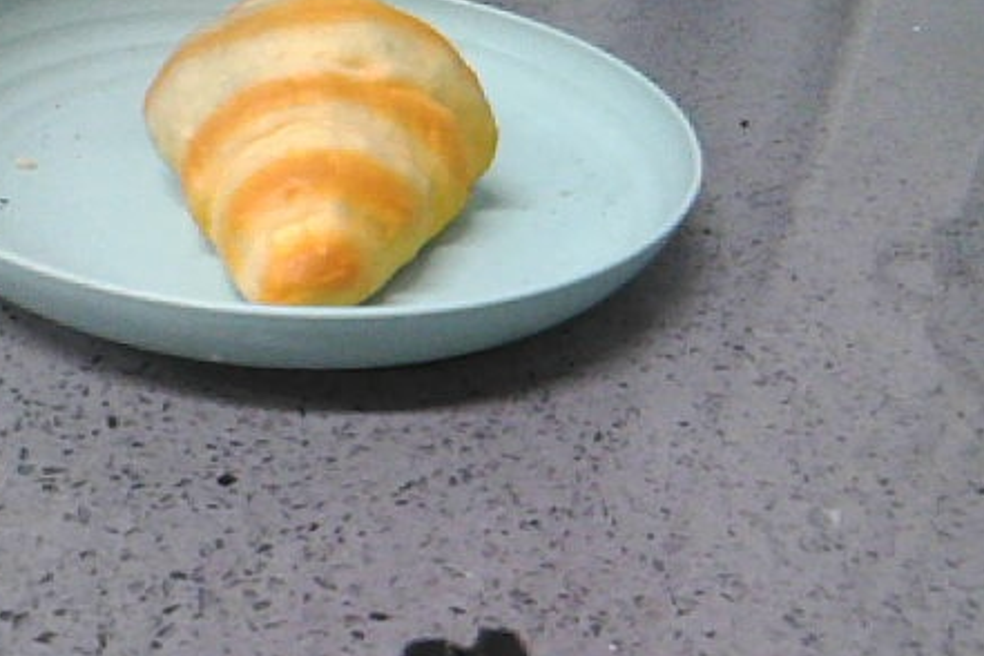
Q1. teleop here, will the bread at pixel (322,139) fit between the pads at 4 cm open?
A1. no

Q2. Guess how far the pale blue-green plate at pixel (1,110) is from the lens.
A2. 29.3 cm

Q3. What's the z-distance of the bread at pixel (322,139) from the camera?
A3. 23.3 cm

